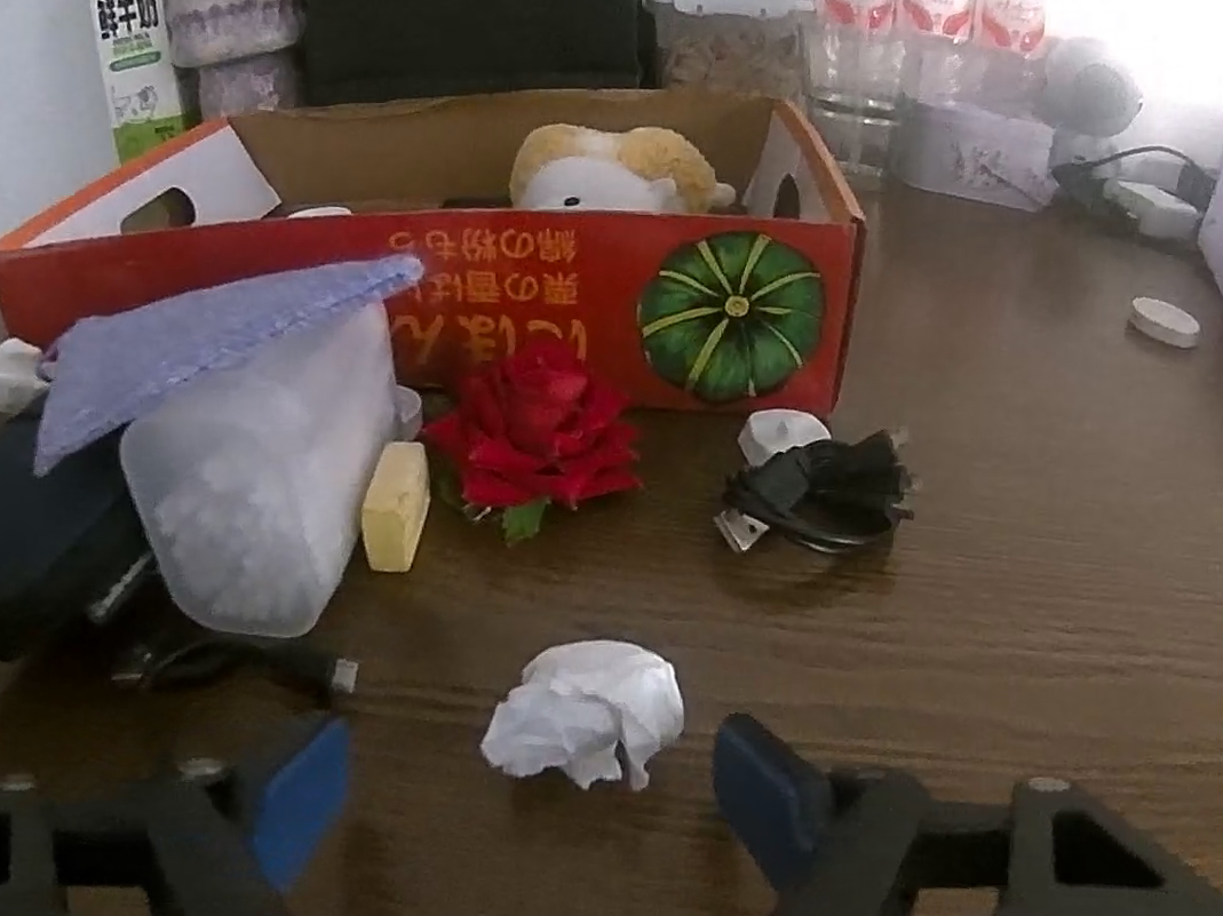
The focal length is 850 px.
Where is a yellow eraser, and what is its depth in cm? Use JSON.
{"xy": [396, 509], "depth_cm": 21.9}
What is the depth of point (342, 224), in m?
0.255
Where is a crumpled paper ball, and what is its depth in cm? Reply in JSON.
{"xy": [590, 721], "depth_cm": 15.9}
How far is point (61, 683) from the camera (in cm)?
20.2
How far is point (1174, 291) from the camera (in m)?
0.389
